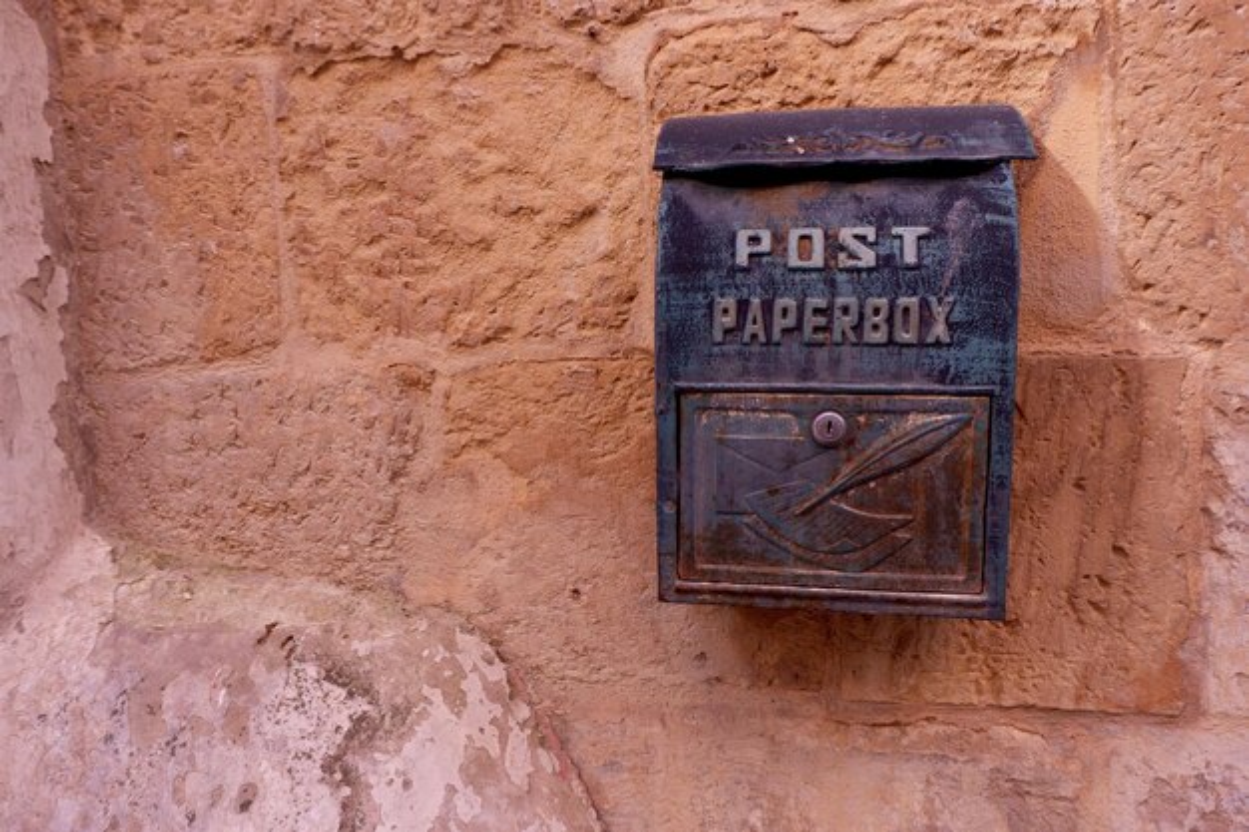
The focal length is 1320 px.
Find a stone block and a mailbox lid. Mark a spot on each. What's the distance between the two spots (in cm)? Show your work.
Stone block: pixel (1068, 557), depth ≈ 99.9 cm
Mailbox lid: pixel (842, 136), depth ≈ 92.3 cm
Gap across the image ≈ 35.3 cm
Depth gap = 99.9 - 92.3 = 7.6 cm
Distance = √(gap across the image² + depth gap²) = √(35.3² + 7.6²) = 36.1 cm
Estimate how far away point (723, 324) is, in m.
0.92
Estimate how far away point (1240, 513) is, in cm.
97.4
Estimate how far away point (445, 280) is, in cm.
107.1
